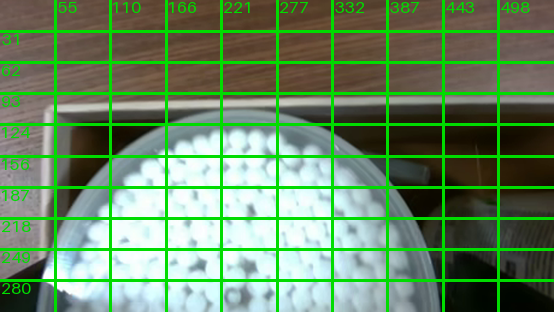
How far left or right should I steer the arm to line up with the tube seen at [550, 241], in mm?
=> right: 83
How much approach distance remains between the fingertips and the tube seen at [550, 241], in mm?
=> 16
